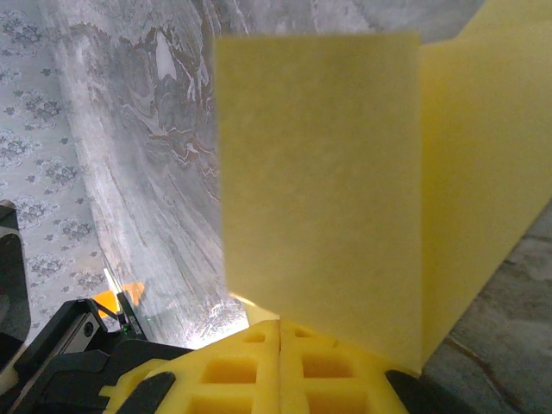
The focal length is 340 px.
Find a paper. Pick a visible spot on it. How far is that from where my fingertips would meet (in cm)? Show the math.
Where the fingertips would meet: pixel (281, 334), depth ≈ 9.3 cm
Paper: pixel (321, 146), depth ≈ 6.4 cm
Ahead = object depth - fingertip depth = 6.4 - 9.3 = -2.9 cm
Right of the fingertips ≈ 0.7 cm
Down from the fingertips ≈ -4.7 cm
Straight-line distance = √(ahead² + right² + down²) = √((-2.9)² + 0.7² + (-4.7)²) = 5.6 cm
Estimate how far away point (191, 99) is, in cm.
12.0
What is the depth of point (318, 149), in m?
0.064
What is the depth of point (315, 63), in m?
0.060
